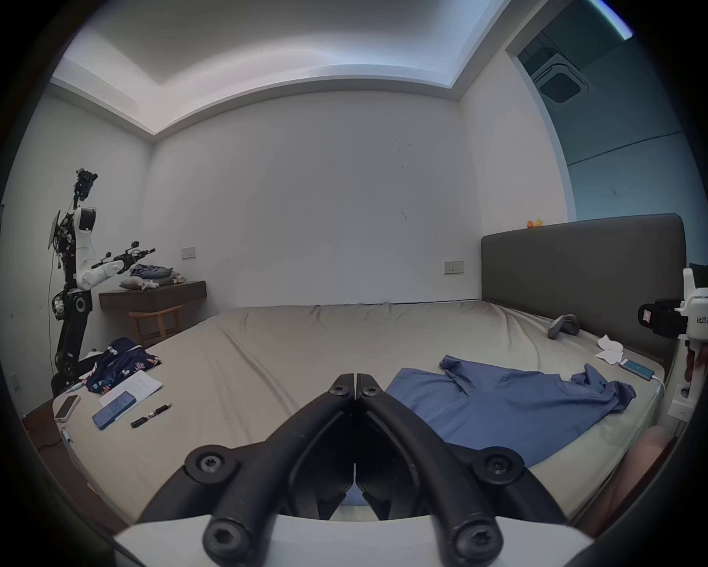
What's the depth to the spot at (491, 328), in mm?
817 mm
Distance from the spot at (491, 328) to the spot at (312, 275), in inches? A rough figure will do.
46 in
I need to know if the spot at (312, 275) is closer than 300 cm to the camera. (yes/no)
yes
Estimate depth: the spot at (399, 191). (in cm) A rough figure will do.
142 cm
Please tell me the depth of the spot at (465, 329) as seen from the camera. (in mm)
864 mm
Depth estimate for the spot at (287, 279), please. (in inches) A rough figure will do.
58 in
